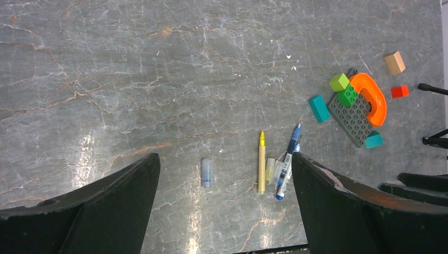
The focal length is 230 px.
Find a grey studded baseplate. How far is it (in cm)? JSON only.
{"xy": [349, 116], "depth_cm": 48.0}
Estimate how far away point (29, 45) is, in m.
0.27
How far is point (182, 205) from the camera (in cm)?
33.2
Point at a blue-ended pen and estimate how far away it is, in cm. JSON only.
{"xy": [297, 129], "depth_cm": 42.4}
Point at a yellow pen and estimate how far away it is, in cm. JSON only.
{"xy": [262, 148], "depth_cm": 38.6}
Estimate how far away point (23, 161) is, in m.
0.26
